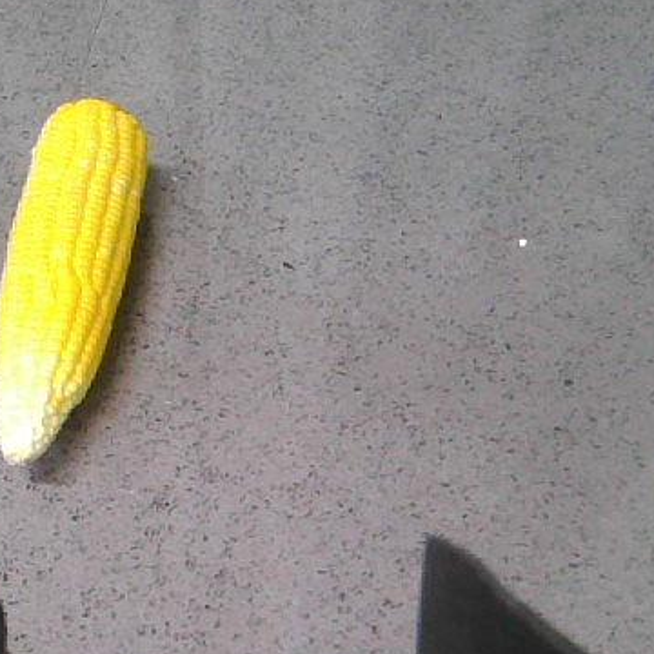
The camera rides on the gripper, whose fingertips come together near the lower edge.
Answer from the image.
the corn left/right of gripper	left
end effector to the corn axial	0.248 meters
